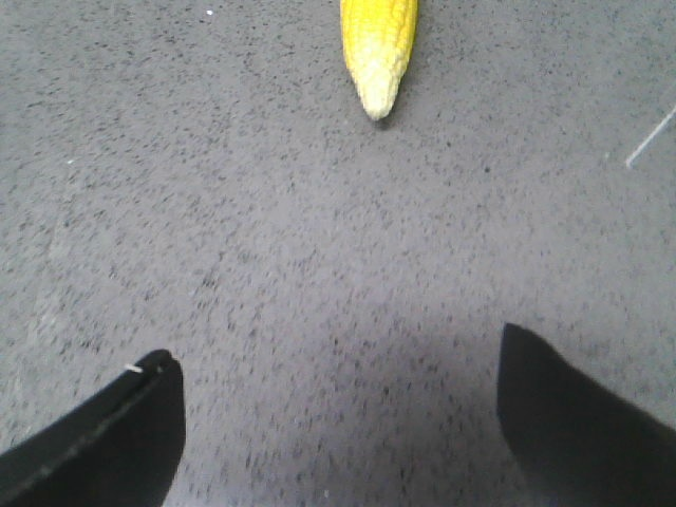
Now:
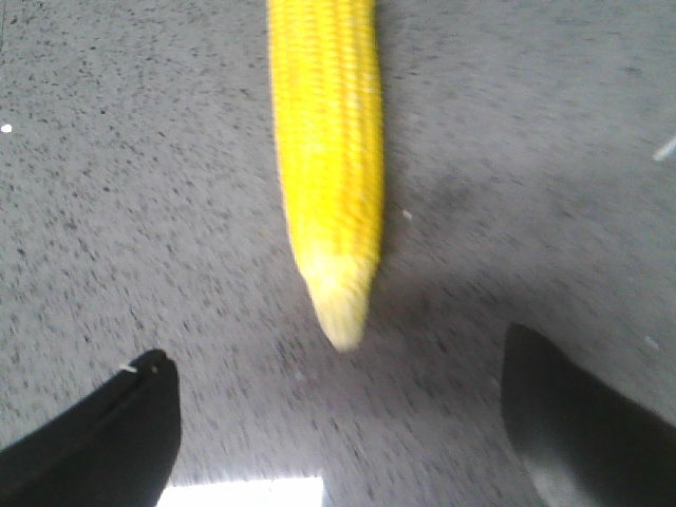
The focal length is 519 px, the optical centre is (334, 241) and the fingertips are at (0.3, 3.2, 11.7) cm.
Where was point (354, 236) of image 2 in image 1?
[396, 32]
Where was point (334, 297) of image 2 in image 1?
[376, 75]
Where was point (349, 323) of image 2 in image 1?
[384, 95]
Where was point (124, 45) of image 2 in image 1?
out of view
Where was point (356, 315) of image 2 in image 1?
[390, 90]
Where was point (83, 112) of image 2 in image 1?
out of view
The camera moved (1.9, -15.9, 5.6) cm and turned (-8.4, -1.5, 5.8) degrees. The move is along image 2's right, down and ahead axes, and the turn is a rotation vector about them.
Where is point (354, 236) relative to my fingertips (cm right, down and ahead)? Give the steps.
In image 1: (396, 32)
Lens distortion: small
With the camera's turn undone = (396, 32) rotated by (8.4, 1.5, -5.8) degrees = (388, -70)
Parallax in y = -70 - 236 = -306 px
Pixels from centre = -70 - 241 = -311 px
Depth = (focal length * move down - pixels from centre * move ahead) / parallax = (519 * (-15.9) - (-311) * 5.6) / (-306) = (-8252.1 - (-1741.6)) / (-306) = -6510.5 / (-306) = 21.3 cm
Right of the camera = (x - centre x) * depth / focal length = (354 - 334) * 21.3 / 519 = 0.8 cm
Down from the camera = (y - centre y) * depth / focal length = (236 - 241) * 21.3 / 519 = -0.2 cm
From the fingertips = (right, down, depth) - fingertips = (0.8, -0.2, 21.3) - (0.3, 3.2, 11.7) = (0.5, -3.4, 9.6) cm
Between the fingers? no
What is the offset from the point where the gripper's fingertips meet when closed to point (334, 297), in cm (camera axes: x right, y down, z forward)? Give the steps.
In image 1: (376, 75)
Lens distortion: small
With the camera's turn undone = (376, 75) rotated by (8.4, 1.5, -5.8) degrees = (371, -18)
Parallax in y = -18 - 297 = -315 px
Pixels from centre = -18 - 241 = -259 px
Depth = (focal length * move down - pixels from centre * move ahead) / parallax = (519 * (-15.9) - (-259) * 5.6) / (-315) = (-8252.1 - (-1450.4)) / (-315) = -6801.7 / (-315) = 21.6 cm
Right of the camera = (x - centre x) * depth / focal length = (334 - 334) * 21.6 / 519 = 0.0 cm
Down from the camera = (y - centre y) * depth / focal length = (297 - 241) * 21.6 / 519 = 2.3 cm
From the fingertips = (right, down, depth) - fingertips = (0.0, 2.3, 21.6) - (0.3, 3.2, 11.7) = (-0.3, -0.9, 9.9) cm
Between the fingers? no
